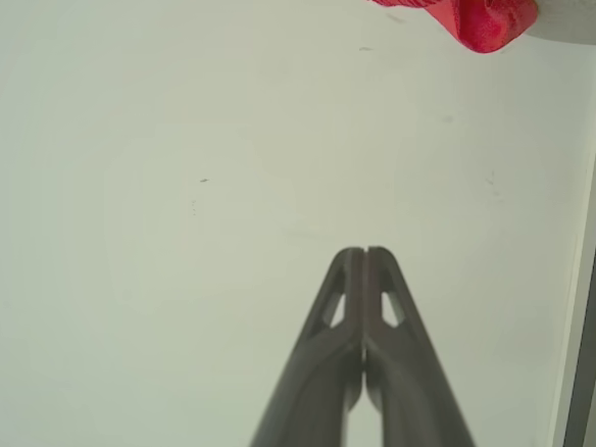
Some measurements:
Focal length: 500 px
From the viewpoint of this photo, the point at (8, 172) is 663 mm away.
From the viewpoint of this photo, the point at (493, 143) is 623 mm away.
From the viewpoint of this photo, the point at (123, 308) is 737 mm away.
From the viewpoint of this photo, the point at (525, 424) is 806 mm away.
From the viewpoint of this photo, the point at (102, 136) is 645 mm away.
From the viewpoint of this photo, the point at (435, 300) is 715 mm away.
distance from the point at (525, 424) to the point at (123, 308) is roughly 678 mm
